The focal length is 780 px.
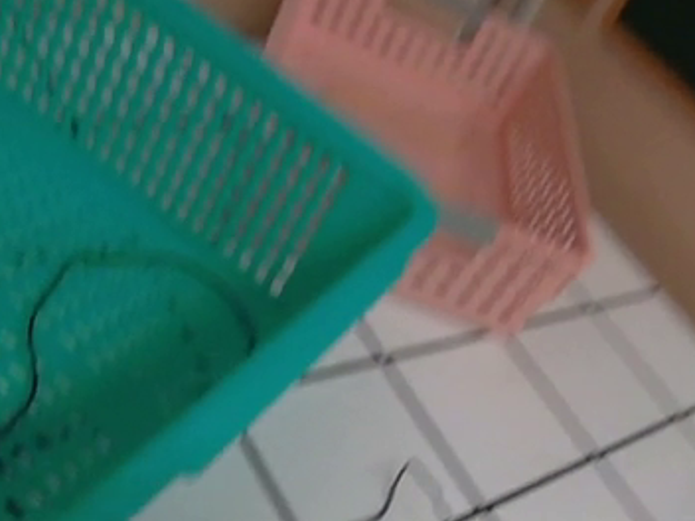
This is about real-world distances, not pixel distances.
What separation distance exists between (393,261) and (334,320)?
0.051 m

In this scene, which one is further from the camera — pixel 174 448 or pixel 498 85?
pixel 498 85

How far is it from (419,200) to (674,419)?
0.267 meters

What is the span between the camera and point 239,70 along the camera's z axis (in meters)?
0.390

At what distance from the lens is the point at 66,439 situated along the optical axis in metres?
0.325

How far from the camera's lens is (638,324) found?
566mm

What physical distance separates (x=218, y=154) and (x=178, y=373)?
0.372 ft

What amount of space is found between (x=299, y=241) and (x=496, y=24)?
0.332 meters

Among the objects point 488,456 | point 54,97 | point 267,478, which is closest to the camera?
point 267,478

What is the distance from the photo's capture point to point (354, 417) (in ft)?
1.295

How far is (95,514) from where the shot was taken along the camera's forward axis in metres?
0.199

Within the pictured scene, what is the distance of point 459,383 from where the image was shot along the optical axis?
0.443m

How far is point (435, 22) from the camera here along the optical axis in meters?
0.644

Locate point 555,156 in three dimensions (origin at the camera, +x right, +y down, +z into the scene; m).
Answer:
(0.146, -0.072, 0.543)

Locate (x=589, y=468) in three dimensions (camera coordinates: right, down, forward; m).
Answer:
(0.141, 0.121, 0.433)

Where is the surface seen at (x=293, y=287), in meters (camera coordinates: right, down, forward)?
(-0.027, 0.014, 0.407)

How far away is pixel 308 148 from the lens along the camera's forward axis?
385 millimetres

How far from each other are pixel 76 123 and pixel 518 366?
28.6cm

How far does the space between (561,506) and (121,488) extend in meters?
0.273

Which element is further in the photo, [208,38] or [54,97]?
[54,97]

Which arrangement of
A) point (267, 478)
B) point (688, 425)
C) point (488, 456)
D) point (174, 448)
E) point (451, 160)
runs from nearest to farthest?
point (174, 448) → point (267, 478) → point (488, 456) → point (688, 425) → point (451, 160)

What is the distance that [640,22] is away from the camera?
0.674 m

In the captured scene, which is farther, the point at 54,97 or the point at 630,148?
the point at 630,148
